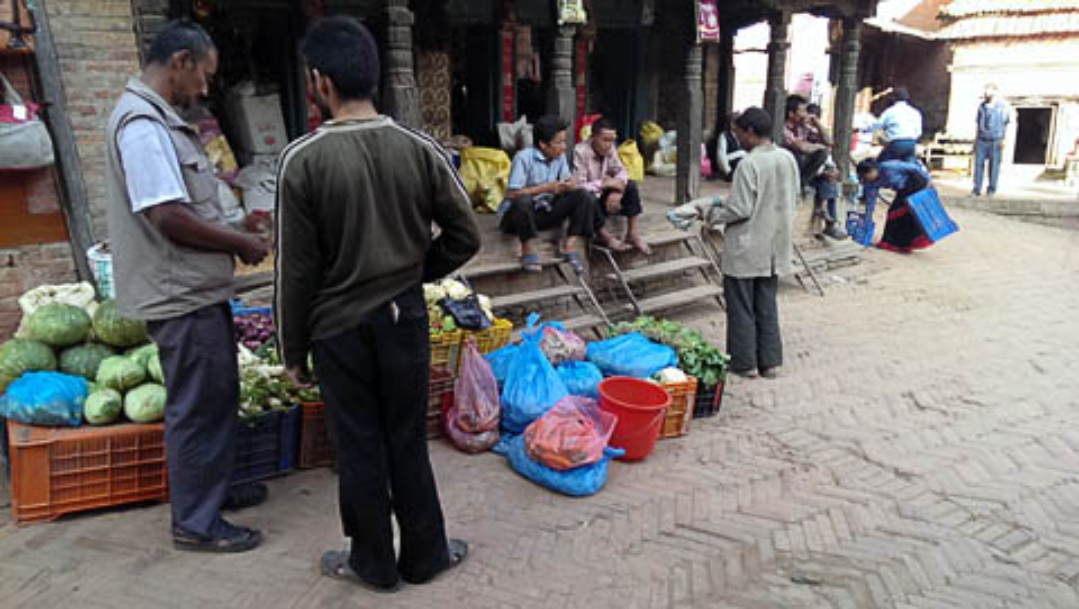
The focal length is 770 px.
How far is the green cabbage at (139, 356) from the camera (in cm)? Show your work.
Edges: (125, 353), (156, 353)
Physical span ≈ 15.4 cm
Span in pixels = 156 - 125 = 31 px
Depth = focal length × physical span / span in pixels = 770 × 15.4 / 31 = 382.5 cm
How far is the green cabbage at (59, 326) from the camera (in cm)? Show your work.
Edges: (27, 326), (91, 326)
Physical span ≈ 31.8 cm
Span in pixels = 91 - 27 = 64 px
Depth = focal length × physical span / span in pixels = 770 × 31.8 / 64 = 382.6 cm
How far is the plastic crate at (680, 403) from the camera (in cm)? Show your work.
Edges: (677, 381), (678, 437)
Physical span ≈ 34.2 cm
Span in pixels = √((678 - 677)² + (437 - 381)²) = 56 px
Depth = focal length × physical span / span in pixels = 770 × 34.2 / 56 = 470.3 cm
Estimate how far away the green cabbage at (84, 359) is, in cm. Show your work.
Edges: (60, 354), (115, 354)
Physical span ≈ 27.5 cm
Span in pixels = 115 - 60 = 55 px
Depth = focal length × physical span / span in pixels = 770 × 27.5 / 55 = 385.0 cm
